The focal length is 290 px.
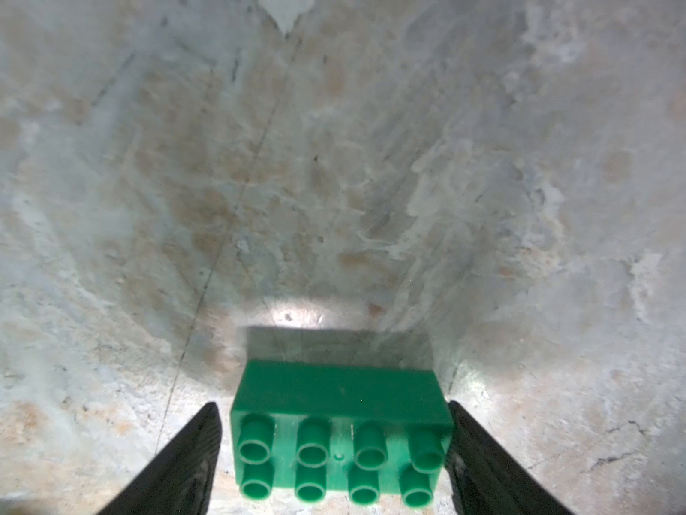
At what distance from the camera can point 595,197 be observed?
81 millimetres

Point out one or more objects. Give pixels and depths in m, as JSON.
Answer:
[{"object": "green oblong brick", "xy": [338, 445], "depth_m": 0.084}]

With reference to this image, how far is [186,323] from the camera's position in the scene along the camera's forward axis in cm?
9.0

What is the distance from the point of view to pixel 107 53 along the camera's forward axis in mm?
62

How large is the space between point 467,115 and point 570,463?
13.5 cm

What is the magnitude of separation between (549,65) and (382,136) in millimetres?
39

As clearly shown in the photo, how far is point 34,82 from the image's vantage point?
0.063 metres

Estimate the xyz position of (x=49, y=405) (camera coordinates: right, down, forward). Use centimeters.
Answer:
(-10.8, 5.1, 10.0)

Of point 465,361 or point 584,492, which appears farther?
point 584,492

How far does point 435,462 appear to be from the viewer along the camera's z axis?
0.085 meters

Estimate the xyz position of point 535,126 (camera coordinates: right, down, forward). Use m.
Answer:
(0.046, -0.030, 0.073)

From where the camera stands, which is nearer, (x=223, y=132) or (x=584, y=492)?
(x=223, y=132)

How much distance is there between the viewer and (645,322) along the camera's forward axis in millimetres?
97

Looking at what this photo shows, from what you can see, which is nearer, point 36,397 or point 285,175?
point 285,175

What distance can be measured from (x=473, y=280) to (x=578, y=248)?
0.029m

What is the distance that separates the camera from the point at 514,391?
0.106 meters

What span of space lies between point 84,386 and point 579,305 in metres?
0.167

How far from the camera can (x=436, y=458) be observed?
0.085 meters
